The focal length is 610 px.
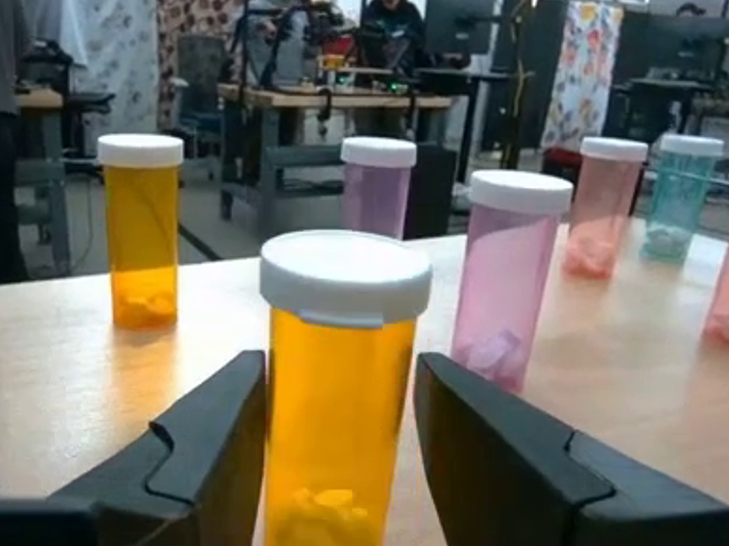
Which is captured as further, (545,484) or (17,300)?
(17,300)

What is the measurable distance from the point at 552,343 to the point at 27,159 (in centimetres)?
283.8

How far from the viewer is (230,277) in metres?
0.254

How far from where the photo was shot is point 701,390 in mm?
196

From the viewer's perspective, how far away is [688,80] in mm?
4802

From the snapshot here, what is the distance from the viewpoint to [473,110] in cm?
400.6

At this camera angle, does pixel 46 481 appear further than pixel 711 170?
No

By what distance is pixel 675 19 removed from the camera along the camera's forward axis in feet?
15.681

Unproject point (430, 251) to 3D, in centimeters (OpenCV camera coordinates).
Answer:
(3.2, -1.1, 31.2)

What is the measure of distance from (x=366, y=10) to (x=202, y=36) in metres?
1.131

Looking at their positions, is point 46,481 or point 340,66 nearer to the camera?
point 46,481

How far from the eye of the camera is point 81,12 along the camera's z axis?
12.332 feet

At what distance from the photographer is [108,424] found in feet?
0.481

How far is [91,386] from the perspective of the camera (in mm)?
163

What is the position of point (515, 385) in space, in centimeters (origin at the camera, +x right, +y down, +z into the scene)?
(4.3, 3.3, 18.3)

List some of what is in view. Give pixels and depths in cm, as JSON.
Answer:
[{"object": "shelf", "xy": [669, 385], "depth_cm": 19.7}, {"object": "orange bottle", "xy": [345, 401], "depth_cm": 10.1}]

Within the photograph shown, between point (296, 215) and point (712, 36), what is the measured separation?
3.345 metres

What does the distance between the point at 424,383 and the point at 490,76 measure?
401.1 centimetres
